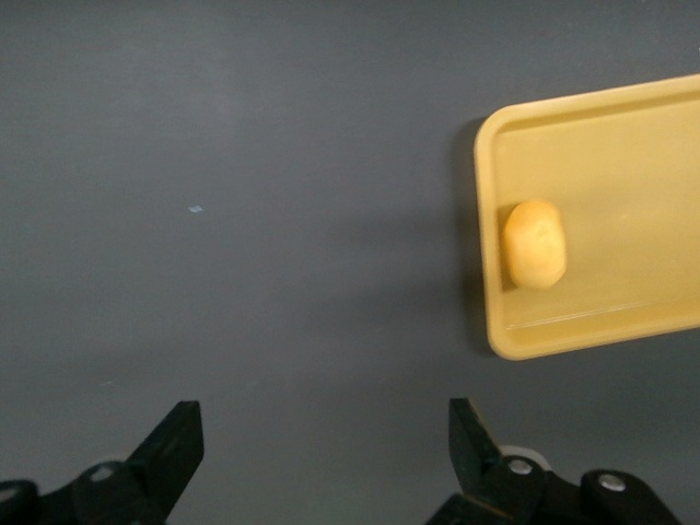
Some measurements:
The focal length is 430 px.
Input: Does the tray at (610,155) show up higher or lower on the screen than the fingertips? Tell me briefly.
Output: The tray at (610,155) is higher in the camera image.
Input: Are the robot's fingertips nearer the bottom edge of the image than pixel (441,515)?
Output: No.
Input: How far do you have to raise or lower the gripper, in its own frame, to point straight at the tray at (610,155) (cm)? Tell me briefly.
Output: You'd move 15.3 cm up.
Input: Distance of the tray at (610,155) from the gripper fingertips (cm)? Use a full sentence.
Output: The separation between the fingertips and the tray at (610,155) measures 42.4 cm.
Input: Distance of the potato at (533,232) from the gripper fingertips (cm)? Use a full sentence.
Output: The separation between the fingertips and the potato at (533,232) measures 31.2 cm.
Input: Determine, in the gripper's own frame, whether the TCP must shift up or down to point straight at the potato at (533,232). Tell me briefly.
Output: The gripper should go up.
